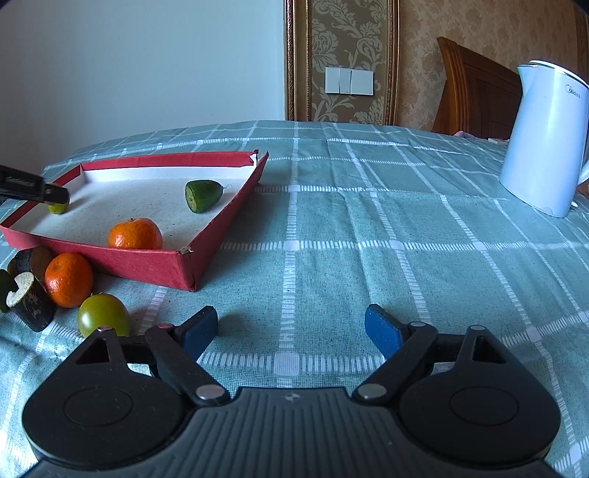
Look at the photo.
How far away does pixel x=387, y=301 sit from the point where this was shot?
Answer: I'd estimate 17.2 cm.
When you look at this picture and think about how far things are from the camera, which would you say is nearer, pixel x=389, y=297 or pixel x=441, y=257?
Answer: The closer one is pixel x=389, y=297.
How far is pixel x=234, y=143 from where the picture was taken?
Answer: Roughly 46.6 cm.
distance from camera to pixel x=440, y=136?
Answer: About 57.6 cm.
